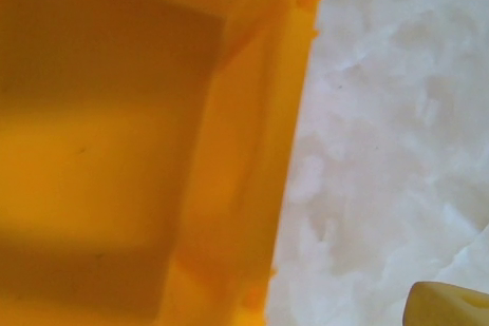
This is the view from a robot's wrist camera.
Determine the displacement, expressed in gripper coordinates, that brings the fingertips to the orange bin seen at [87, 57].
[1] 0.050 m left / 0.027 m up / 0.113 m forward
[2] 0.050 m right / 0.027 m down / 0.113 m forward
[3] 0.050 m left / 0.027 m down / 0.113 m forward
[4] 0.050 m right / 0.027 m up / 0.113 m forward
1
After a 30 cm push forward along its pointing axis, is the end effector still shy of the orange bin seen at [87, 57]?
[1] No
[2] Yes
1
